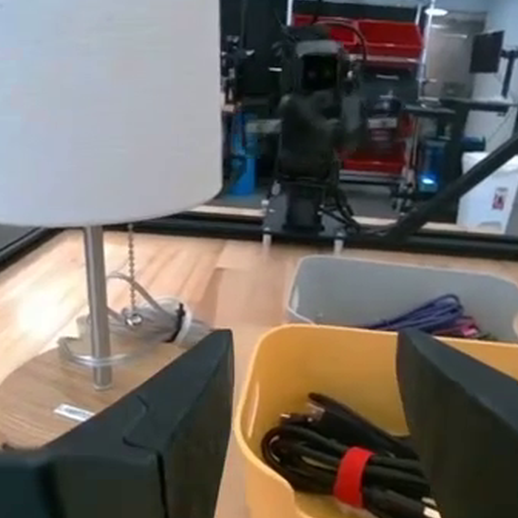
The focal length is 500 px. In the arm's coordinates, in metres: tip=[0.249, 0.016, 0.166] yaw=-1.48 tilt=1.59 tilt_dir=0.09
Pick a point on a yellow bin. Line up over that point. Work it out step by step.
Yellow bin: pixel (312, 358)
Going straight down, the gripper lands: below the image
Error right in the image ~ 0.024 m
Error up in the image ~ 0.216 m
Image right, in the arm's axes = (cos(yaw), sin(yaw)) = (cos(-1.48), sin(-1.48)) = (0.091, -0.996)
Image up, in the arm's axes = (-sin(yaw), cos(yaw)) = (0.996, 0.091)
Move = error right * image right + error up * image up = 0.024 * (0.091, -0.996) + 0.216 * (0.996, 0.091) = (0.217, -0.004) m
New position = tip + move = (0.249, 0.016) + (0.217, -0.004) = (0.466, 0.012) m
Length of the move = sqrt(0.217**2 + (-0.004)**2) = 0.217 m
Already lined up (within 0.02 m)? 0.217 >= 0.02, so no
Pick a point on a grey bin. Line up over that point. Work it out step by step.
Grey bin: pixel (350, 293)
Going straight down, the gripper lands: below the image
Error right in the image ~ 0.071 m
Error up in the image ~ 0.354 m
Image right, in the arm's axes = (cos(yaw), sin(yaw)) = (cos(-1.48), sin(-1.48)) = (0.091, -0.996)
Image up, in the arm's axes = (-sin(yaw), cos(yaw)) = (0.996, 0.091)
Move = error right * image right + error up * image up = 0.071 * (0.091, -0.996) + 0.354 * (0.996, 0.091) = (0.359, -0.039) m
New position = tip + move = (0.249, 0.016) + (0.359, -0.039) = (0.608, -0.023) m
Length of the move = sqrt(0.359**2 + (-0.039)**2) = 0.361 m
Already lined up (within 0.02 m)? 0.361 >= 0.02, so no
